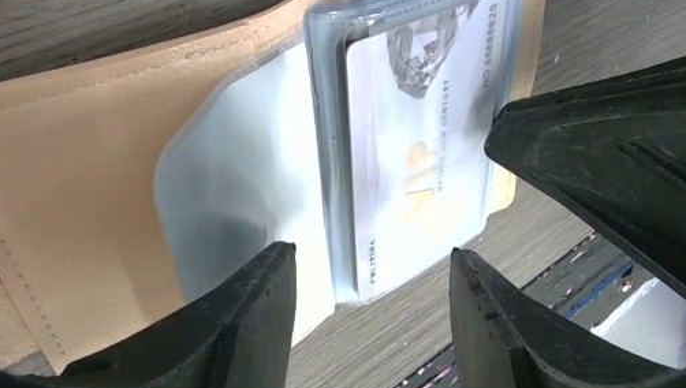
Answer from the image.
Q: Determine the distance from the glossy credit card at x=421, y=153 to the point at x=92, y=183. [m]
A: I'd say 0.087 metres.
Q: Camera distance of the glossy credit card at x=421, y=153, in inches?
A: It's 6.6 inches away.
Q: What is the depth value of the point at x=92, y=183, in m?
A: Its depth is about 0.124 metres.
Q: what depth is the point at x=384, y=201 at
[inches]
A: Approximately 6.6 inches.
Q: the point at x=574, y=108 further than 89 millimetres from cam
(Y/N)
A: Y
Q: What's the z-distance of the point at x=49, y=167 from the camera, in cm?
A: Depth: 11.8 centimetres.
